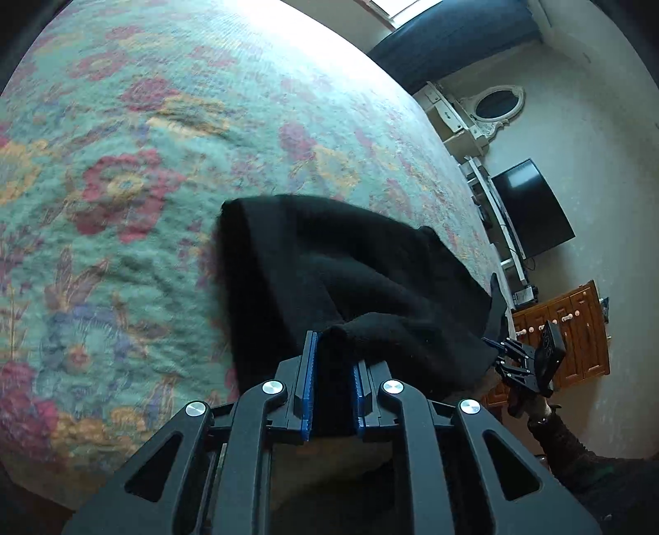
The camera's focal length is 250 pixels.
How far away does point (x=465, y=298) sit from the point where this was shot (millimetres)?
Answer:
about 379 mm
Which has the lower depth value, point (x=291, y=105) or point (x=499, y=135)?
Answer:
point (x=291, y=105)
I'd like the distance from the camera to point (x=364, y=171). Give it in millimetres.
Answer:
about 314 mm
How far from the camera would you say point (x=431, y=106) is (millimetres)?
Answer:
about 2254 mm
Camera distance of point (x=339, y=277) (millimetres)?
Answer:
about 171 mm
depth from camera for point (x=514, y=378)
Give it in millimetres.
Answer:
about 278 mm
Length of the straight line joining point (x=291, y=105) and point (x=514, y=378) (millimetres)?
Answer:
about 488 mm
